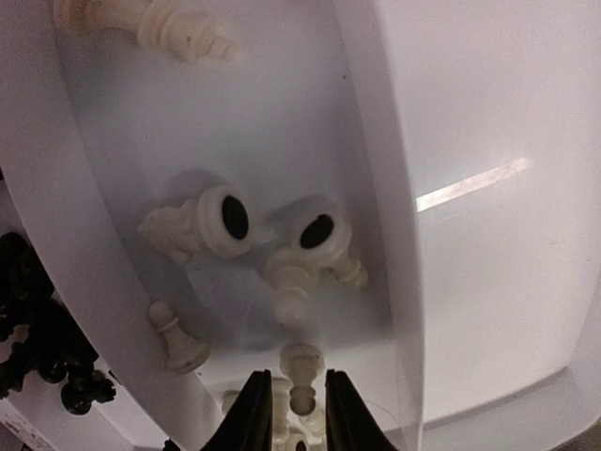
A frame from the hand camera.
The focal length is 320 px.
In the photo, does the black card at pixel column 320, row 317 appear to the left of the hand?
Not in frame.
Is the white tray at pixel column 470, row 282 less than 1 inch away from the gripper tips or not?
No.
